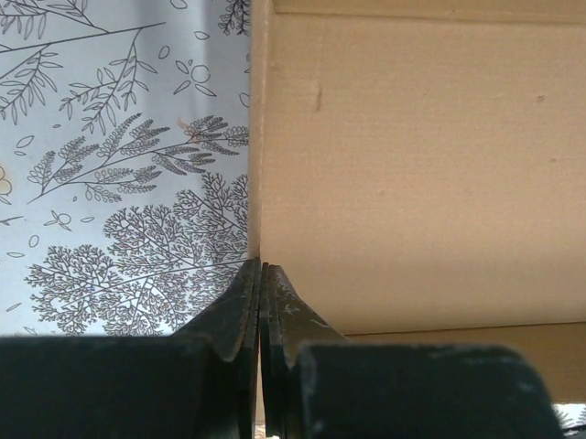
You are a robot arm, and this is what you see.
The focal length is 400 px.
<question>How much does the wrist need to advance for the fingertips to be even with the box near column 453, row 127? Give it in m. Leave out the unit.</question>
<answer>0.08</answer>
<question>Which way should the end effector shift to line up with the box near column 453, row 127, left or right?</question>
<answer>right</answer>
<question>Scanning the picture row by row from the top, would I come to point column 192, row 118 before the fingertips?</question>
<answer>yes</answer>
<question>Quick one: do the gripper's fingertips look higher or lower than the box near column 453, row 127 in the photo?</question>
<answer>lower</answer>
